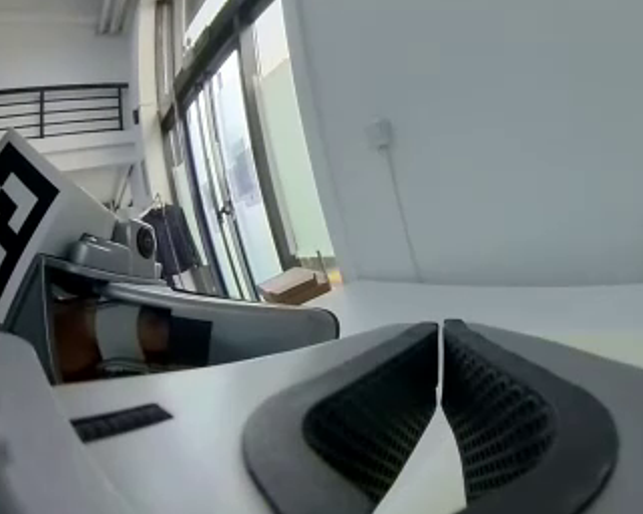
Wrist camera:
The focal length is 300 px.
[INFO] the spot at x=633, y=117 range from camera: 13.6in
[INFO] the spot at x=449, y=262 camera distance: 33.6in
[INFO] 3D dist the spot at x=495, y=15 to the spot at x=529, y=225: 21.6in
[INFO] relative depth the spot at x=493, y=109 wrt the spot at x=631, y=310: 9.4in
